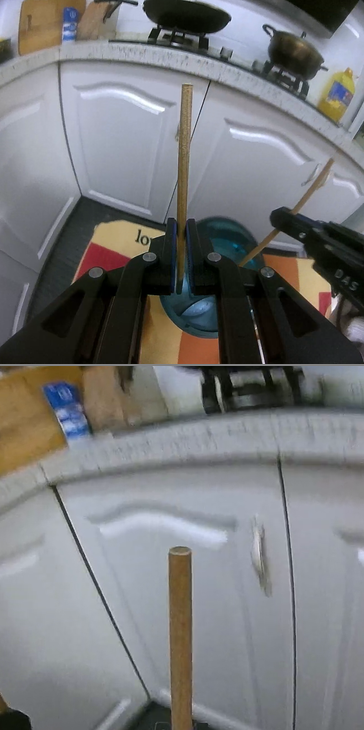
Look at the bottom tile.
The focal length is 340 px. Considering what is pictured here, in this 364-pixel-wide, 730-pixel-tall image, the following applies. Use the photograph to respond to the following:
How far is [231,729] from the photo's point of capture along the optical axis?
720 millimetres

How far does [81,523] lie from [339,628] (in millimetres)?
497

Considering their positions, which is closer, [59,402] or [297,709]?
[297,709]

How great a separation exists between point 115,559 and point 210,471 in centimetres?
30.4

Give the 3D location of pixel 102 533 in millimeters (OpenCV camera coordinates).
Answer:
(-146, -32, 630)

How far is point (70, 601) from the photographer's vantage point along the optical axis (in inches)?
27.31

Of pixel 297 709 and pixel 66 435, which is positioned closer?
pixel 297 709

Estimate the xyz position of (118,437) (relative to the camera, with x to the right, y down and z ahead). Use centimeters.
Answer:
(-9.5, -17.8, 51.1)

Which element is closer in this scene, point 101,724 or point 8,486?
point 8,486

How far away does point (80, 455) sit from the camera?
0.518 meters

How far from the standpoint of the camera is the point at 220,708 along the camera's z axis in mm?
714

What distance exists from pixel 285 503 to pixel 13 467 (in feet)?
2.351

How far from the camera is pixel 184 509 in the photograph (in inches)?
19.15

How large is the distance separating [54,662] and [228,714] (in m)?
0.412

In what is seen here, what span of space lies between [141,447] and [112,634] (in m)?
0.505

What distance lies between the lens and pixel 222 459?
405mm

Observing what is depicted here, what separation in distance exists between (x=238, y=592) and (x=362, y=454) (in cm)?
28.7

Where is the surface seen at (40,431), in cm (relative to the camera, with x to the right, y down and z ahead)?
(-37.6, -34.6, 85.9)

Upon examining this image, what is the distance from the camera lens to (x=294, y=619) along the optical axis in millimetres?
465

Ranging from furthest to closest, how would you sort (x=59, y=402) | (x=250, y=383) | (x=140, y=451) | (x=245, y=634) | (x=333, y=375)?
(x=59, y=402)
(x=333, y=375)
(x=250, y=383)
(x=245, y=634)
(x=140, y=451)

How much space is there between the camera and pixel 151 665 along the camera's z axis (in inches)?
31.76

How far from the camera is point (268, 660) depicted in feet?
1.762

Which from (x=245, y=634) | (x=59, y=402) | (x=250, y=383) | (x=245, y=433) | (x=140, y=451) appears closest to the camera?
(x=245, y=433)
